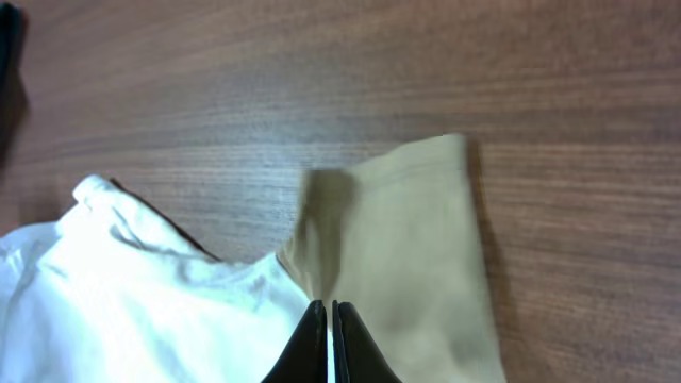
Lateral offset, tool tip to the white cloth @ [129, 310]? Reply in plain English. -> The off-center distance of the white cloth @ [129, 310] from the gripper centerline is 12.8 cm left.
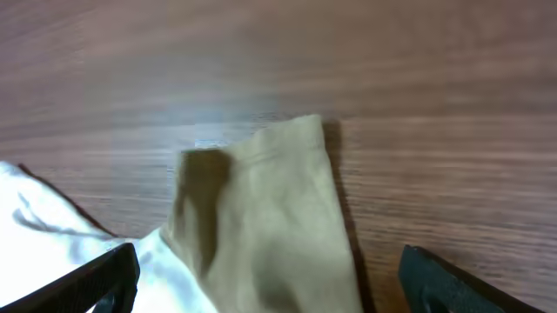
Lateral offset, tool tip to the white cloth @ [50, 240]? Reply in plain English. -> The off-center distance of the white cloth @ [50, 240] from the gripper centerline is 13.8 cm left.
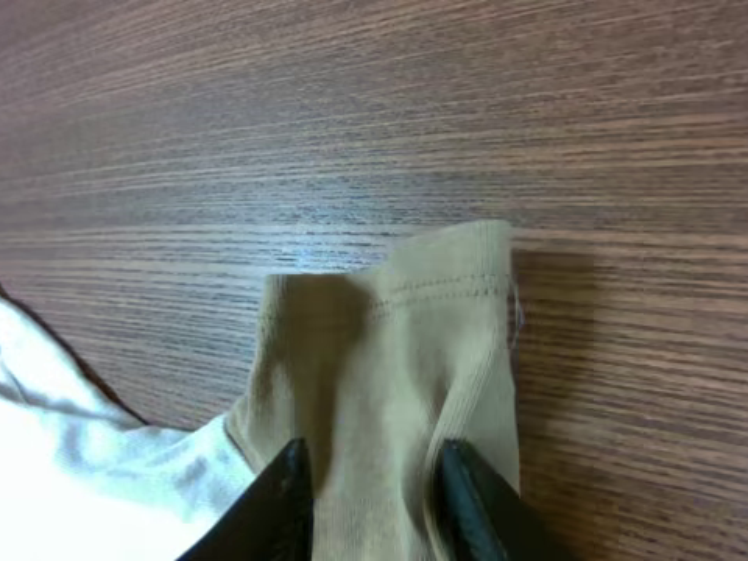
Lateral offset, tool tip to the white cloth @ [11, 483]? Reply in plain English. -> The off-center distance of the white cloth @ [11, 483] from the gripper centerline is 13.1 cm left.
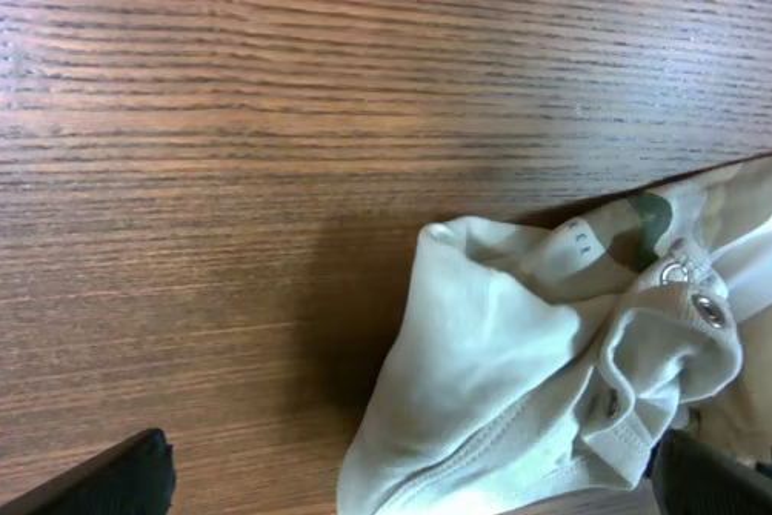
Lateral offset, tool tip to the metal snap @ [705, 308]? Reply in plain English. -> The off-center distance of the metal snap @ [705, 308] from the gripper centerline is 8.7 cm right.
